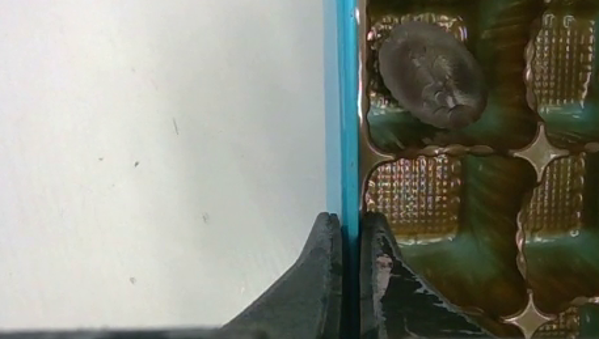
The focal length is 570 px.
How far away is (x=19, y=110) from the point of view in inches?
11.31

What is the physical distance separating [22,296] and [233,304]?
3.97 inches

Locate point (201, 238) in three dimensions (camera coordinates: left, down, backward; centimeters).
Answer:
(4.2, 3.0, -25.6)

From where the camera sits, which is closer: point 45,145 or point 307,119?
point 307,119

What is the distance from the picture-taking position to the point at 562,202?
18.7cm

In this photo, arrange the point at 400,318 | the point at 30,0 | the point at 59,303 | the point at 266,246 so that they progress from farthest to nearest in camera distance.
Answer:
the point at 30,0, the point at 59,303, the point at 266,246, the point at 400,318

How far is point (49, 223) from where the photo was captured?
27.6 cm

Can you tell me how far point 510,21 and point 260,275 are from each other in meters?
0.145

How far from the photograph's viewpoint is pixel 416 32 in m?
0.188

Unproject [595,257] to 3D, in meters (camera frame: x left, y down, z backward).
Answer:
(-0.099, 0.030, -0.181)

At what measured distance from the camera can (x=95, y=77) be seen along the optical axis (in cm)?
27.9

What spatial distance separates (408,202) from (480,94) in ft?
0.147

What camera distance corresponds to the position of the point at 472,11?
19.4 centimetres

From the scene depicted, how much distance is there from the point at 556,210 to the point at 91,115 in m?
0.210

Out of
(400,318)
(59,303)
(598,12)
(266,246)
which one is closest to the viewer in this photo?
(400,318)

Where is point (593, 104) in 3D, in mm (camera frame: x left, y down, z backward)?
(-103, -23, -187)

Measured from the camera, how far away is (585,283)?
17.5cm

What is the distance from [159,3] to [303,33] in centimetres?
7.3

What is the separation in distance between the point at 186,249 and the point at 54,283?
6.5 cm

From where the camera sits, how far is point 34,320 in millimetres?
271

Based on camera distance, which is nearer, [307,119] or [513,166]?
[513,166]

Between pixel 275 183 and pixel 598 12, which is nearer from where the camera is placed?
pixel 598 12

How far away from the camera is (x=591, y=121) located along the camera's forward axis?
186 millimetres
